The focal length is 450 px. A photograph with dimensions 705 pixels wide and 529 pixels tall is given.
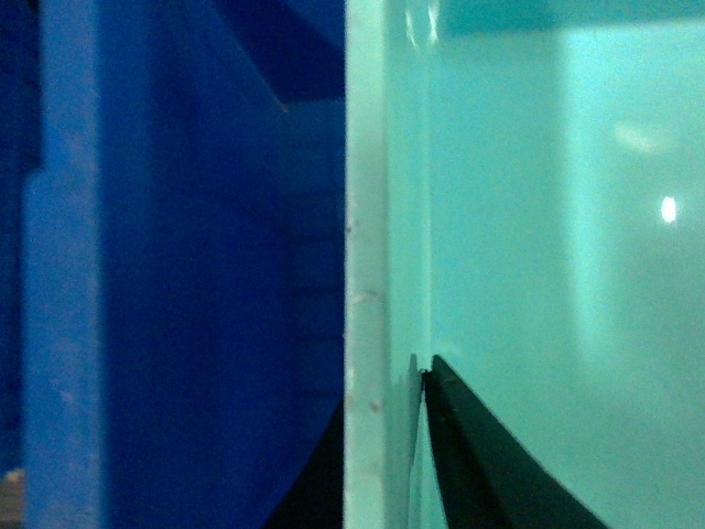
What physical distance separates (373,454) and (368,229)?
0.03m

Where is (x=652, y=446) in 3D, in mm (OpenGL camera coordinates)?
(90, -53, -138)

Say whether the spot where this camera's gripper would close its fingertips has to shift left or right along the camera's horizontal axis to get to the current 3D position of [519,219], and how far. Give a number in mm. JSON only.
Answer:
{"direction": "right", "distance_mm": 41}

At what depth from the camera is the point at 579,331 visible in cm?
14.0

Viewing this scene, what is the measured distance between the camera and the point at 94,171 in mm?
112

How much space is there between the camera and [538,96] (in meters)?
0.14

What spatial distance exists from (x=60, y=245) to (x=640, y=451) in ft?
0.57

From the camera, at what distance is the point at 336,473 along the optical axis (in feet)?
0.22

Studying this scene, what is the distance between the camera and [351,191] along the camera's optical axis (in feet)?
0.20

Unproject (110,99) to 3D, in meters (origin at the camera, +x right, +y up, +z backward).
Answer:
(-0.067, 0.047, -0.119)

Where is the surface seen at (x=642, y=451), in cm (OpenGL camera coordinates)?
(8.7, -5.5, -13.8)

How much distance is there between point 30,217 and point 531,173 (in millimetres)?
140

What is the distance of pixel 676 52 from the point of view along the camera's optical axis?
0.449 ft

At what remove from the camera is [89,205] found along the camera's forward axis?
0.11 meters

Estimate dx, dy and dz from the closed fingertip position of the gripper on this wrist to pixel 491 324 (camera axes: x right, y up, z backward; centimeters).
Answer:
(3.2, 0.7, -4.1)

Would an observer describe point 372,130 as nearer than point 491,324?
Yes

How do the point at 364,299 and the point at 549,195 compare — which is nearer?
the point at 364,299

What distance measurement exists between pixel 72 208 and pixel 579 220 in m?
0.14

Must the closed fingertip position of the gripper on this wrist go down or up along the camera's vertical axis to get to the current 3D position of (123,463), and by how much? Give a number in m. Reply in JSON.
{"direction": "down", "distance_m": 0.026}

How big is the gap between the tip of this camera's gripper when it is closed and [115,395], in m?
0.07

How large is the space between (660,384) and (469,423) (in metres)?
0.10

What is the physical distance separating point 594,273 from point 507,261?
27 millimetres

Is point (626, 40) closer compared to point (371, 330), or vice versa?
point (371, 330)

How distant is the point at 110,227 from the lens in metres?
0.12

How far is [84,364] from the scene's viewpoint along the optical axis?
107mm
